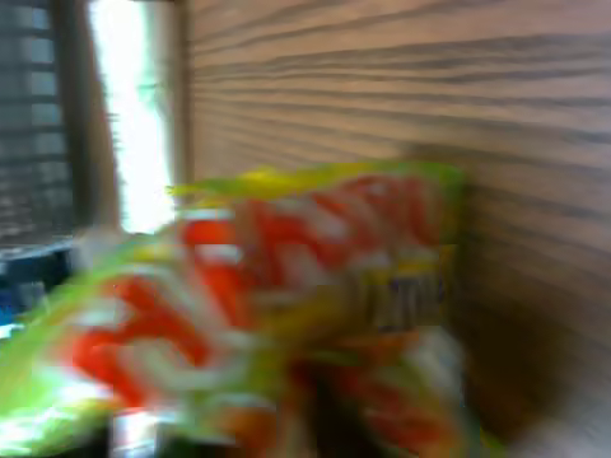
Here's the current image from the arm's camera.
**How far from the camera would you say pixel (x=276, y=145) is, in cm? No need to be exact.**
About 20cm.

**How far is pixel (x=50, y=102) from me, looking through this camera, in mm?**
Its depth is about 474mm.

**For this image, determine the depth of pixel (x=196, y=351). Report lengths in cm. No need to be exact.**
The camera is 7cm from pixel (x=196, y=351).

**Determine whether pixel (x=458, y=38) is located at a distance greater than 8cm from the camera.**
yes

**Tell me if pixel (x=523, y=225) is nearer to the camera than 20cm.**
yes

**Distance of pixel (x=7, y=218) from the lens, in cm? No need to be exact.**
Roughly 48cm.

